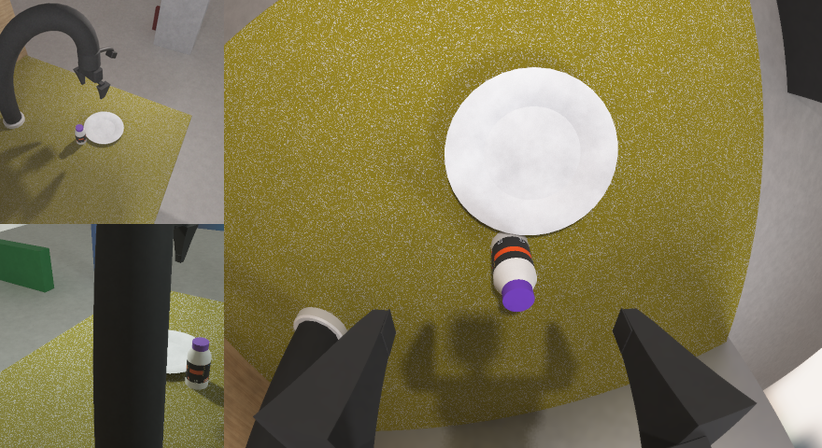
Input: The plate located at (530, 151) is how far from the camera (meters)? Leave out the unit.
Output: 0.309
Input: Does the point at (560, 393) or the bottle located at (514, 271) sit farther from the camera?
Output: point at (560, 393)
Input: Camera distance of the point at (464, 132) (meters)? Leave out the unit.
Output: 0.282
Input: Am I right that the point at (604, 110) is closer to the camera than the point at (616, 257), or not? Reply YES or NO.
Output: YES
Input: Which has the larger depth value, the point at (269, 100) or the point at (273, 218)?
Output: point at (273, 218)
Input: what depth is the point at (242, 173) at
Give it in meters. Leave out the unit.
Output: 0.266
